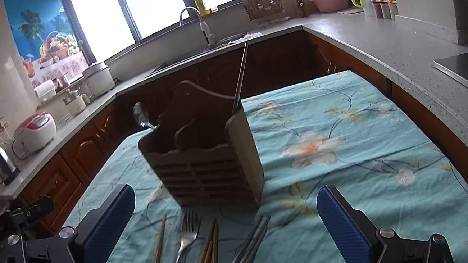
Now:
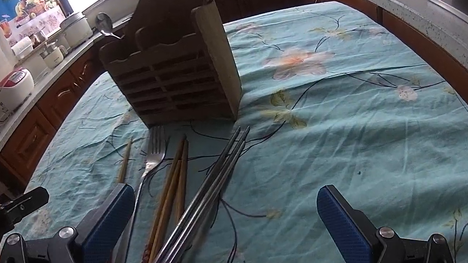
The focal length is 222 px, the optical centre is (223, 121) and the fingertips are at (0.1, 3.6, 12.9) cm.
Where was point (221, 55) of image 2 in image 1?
[248, 158]
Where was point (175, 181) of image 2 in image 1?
[208, 258]
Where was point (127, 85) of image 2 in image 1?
[164, 173]
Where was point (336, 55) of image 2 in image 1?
[348, 141]
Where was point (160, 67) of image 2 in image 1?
[196, 165]
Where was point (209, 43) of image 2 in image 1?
[239, 153]
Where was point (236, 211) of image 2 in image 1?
out of view
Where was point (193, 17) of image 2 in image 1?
[227, 131]
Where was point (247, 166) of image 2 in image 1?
[268, 250]
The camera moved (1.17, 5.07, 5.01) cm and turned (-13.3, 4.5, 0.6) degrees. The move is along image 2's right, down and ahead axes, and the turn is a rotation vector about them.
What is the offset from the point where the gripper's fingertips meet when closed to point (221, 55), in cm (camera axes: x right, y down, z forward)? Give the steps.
In image 1: (248, 158)
Lens distortion: small
Corrected for the turn = (248, 158) rotated by (13.3, -4.5, -0.6) degrees = (230, 106)
Parallax in y = 106 - 55 = 51 px
Pixels from centre = 106 - 121 = -15 px
Depth = (focal length × move down - pixels from centre × move ahead) / parallax = (222 × 5.07 - (-15) × 5.01) / 51 = (1125.54 - (-75.15)) / 51 = 1200.69 / 51 = 23.5 cm
Right of the camera ≈ -0.3 cm
Down from the camera ≈ -7.1 cm
From the fingertips = (right, down, depth) - fingertips = (-0.3, -7.1, 23.5) - (0.1, 3.6, 12.9) = (-0.4, -10.7, 10.6) cm
Between the fingers? no
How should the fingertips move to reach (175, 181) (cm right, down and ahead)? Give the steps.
In image 1: (208, 258)
Lens distortion: noticeable, but triangulation still works here
Corrected for the turn = (208, 258) rotated by (13.3, -4.5, -0.6) degrees = (194, 196)
Parallax in x = 194 - 175 = 19 px
Pixels from centre = 194 - 223 = -29 px
Depth = (focal length × move right - pixels from centre × move ahead) / parallax = (222 × 1.17 - (-29) × 5.01) / 19 = (259.74 - (-145.29)) / 19 = 405.03 / 19 = 21.3 cm
Right of the camera ≈ -4.8 cm
Down from the camera ≈ 6.0 cm
From the fingertips = (right, down, depth) - fingertips = (-4.8, 6.0, 21.3) - (0.1, 3.6, 12.9) = (-4.9, 2.4, 8.4) cm
Between the fingers? no
